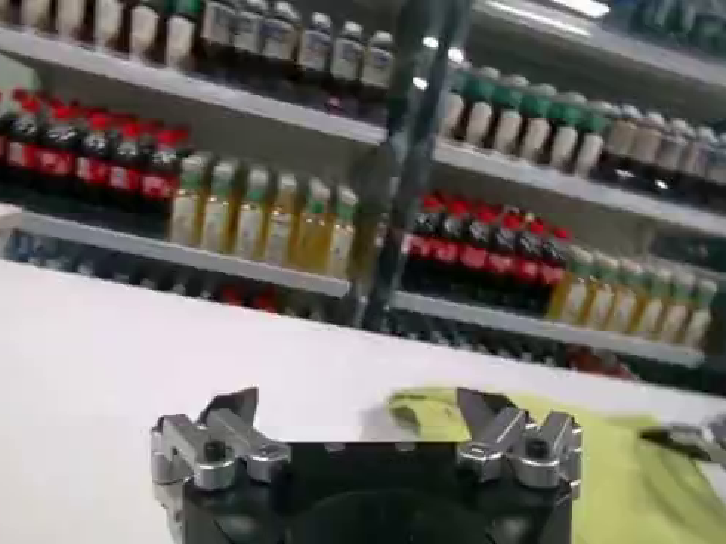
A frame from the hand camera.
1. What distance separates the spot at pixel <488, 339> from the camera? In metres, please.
1.46
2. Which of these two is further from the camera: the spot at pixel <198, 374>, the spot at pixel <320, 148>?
spot at pixel <320, 148>
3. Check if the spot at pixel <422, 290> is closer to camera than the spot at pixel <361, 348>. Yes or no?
No.
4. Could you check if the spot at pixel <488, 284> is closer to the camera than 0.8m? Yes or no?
No.
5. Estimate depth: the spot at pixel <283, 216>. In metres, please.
1.12
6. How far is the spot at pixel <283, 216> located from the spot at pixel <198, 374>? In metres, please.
0.73
